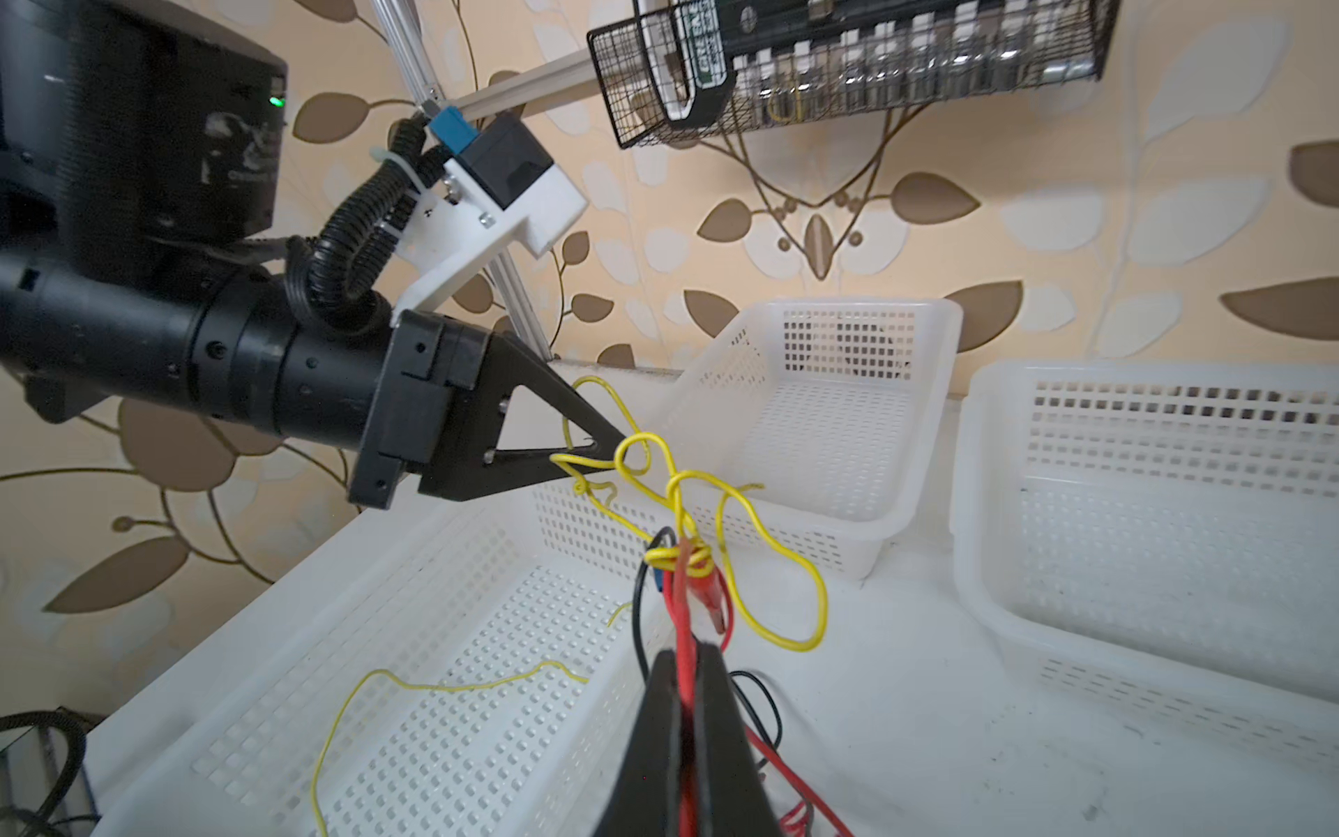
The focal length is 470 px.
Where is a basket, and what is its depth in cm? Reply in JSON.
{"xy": [1146, 521], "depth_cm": 37.8}
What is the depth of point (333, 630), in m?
0.38
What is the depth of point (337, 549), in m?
0.62
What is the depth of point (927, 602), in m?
0.37
